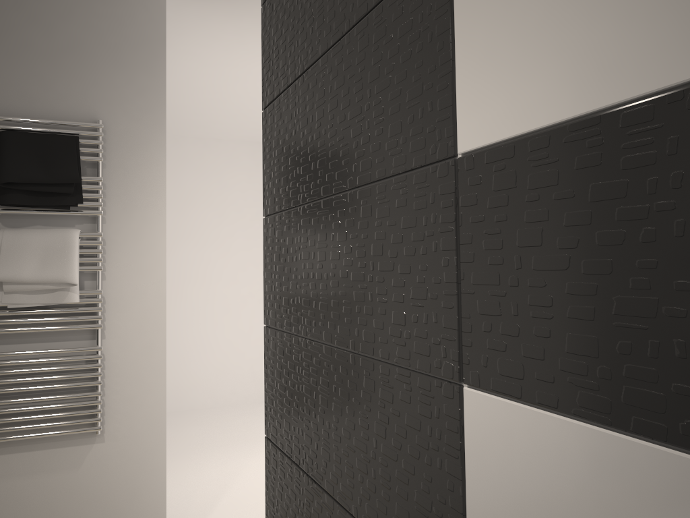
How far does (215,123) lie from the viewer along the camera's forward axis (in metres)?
5.14

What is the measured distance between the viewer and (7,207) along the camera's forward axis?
236 centimetres

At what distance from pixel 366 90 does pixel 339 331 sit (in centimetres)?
42

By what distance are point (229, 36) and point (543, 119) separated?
2.91 m

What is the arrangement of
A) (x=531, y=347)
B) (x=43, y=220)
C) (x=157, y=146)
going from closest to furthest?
(x=531, y=347), (x=43, y=220), (x=157, y=146)

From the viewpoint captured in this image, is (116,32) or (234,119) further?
(234,119)

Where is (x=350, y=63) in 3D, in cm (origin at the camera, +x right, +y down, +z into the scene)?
(1, -31, 104)

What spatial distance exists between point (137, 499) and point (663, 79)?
261 cm

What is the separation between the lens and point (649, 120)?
0.49m

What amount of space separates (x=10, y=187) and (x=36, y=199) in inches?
4.0

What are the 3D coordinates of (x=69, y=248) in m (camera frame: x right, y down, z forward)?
(-1.08, 0.04, 2.35)

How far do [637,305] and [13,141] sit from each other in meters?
2.37

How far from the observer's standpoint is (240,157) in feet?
19.0

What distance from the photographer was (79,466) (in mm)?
2411

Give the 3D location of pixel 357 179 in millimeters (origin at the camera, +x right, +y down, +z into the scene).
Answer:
(21, -102, 1013)

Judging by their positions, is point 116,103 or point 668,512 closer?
point 668,512

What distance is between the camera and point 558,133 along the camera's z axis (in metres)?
0.58

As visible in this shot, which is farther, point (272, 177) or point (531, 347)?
point (272, 177)

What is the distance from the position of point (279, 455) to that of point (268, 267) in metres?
0.45

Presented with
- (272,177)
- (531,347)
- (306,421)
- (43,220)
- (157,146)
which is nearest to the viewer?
(531,347)

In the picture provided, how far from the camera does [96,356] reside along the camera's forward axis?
2.42 meters

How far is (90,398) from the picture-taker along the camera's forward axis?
2440 mm

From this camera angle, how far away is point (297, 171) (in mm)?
1303
